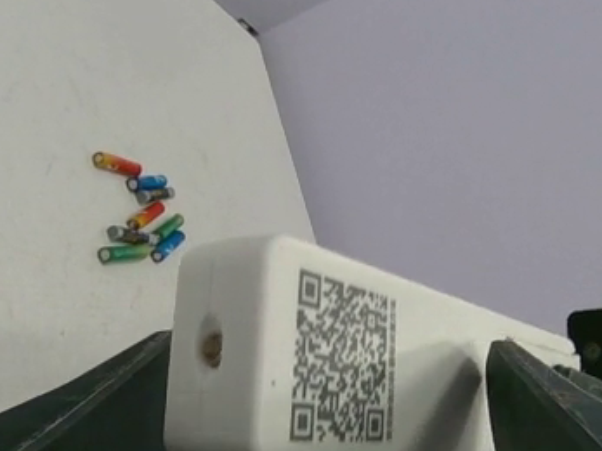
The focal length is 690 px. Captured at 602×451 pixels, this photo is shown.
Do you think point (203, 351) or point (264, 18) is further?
point (264, 18)

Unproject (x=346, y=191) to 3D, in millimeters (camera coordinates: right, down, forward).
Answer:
(59, -43, 879)

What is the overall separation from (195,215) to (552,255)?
0.415 m

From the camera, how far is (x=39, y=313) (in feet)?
1.249

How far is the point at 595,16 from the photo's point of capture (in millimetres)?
792

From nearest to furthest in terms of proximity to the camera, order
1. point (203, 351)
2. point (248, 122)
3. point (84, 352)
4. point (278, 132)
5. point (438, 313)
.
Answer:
point (203, 351), point (438, 313), point (84, 352), point (248, 122), point (278, 132)

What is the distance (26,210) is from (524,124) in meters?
0.590

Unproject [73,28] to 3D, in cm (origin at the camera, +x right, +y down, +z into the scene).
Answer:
(-16.7, -14.4, 52.7)

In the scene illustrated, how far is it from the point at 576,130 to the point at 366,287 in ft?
2.424

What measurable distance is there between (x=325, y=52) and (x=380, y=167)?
0.185 meters

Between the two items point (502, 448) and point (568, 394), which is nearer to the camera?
point (568, 394)

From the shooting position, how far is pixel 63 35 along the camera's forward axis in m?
0.511

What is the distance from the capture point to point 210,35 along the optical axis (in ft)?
2.565

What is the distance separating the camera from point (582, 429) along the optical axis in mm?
88

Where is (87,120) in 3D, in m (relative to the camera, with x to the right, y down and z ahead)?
(-0.148, -0.073, 0.495)

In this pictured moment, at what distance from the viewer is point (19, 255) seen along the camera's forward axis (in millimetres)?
385

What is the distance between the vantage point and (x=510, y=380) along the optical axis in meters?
0.126

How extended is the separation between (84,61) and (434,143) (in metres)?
0.457

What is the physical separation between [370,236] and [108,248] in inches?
17.96

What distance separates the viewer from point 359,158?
0.881 meters

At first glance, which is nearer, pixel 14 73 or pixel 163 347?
pixel 163 347

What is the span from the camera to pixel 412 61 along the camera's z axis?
0.879 meters

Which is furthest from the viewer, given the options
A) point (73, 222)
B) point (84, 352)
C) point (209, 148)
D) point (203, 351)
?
point (209, 148)
